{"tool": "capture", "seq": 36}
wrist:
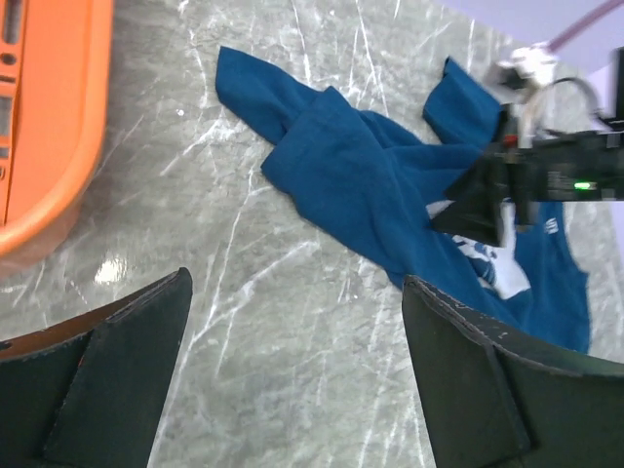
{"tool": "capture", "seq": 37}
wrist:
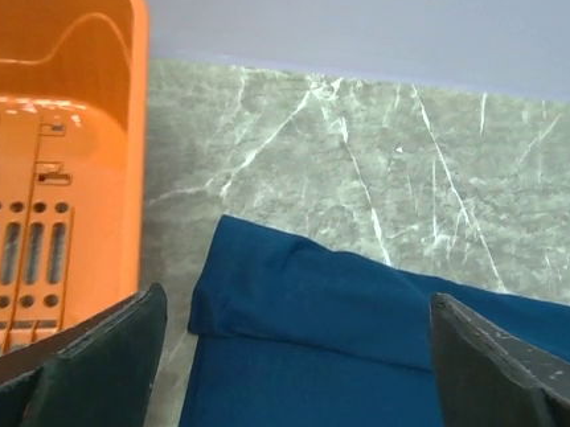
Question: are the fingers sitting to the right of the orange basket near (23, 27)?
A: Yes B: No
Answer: A

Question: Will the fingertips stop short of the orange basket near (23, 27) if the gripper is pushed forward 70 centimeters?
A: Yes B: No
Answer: B

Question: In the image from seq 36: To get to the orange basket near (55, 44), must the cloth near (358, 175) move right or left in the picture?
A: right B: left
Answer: B

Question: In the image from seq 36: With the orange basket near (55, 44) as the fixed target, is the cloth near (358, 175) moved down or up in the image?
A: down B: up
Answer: B

